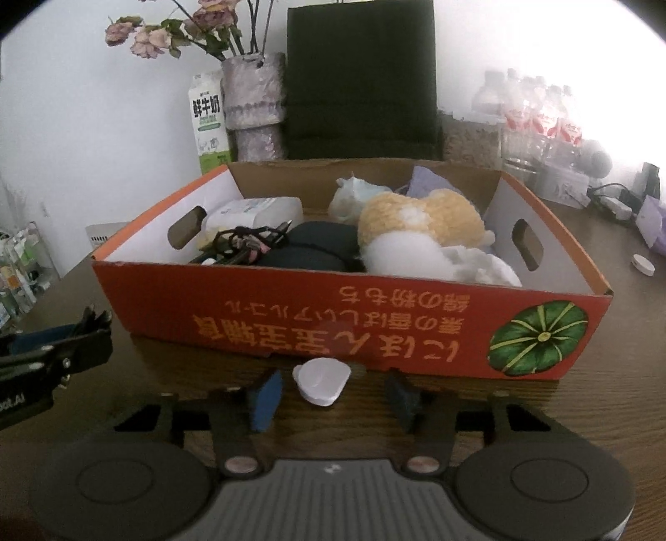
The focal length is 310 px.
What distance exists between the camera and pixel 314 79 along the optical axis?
16.77 inches

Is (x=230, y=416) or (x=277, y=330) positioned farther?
(x=277, y=330)

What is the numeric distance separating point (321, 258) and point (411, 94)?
0.38 metres

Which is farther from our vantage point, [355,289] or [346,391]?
[346,391]

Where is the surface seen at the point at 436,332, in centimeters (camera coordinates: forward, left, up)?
(14.8, -5.1, -1.6)

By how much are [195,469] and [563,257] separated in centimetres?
22.3

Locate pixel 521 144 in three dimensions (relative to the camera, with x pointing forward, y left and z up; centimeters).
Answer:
(42.2, -33.2, 27.6)

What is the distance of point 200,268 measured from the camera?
148 millimetres

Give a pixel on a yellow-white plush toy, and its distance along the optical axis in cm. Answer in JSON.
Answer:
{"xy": [416, 221], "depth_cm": 20.3}

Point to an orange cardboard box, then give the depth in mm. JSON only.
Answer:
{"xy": [291, 308], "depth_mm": 155}

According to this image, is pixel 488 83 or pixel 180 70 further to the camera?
pixel 180 70

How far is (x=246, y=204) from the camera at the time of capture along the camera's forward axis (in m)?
0.29

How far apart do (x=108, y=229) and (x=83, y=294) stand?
0.89m

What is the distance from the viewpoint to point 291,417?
0.16 m

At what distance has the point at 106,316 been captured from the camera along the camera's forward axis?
156 millimetres

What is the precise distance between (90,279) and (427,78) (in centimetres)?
55.5

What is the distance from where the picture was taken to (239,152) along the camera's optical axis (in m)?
0.56

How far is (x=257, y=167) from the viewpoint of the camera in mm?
339

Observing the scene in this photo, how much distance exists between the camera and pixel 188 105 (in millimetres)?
590

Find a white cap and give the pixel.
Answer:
(643, 264)
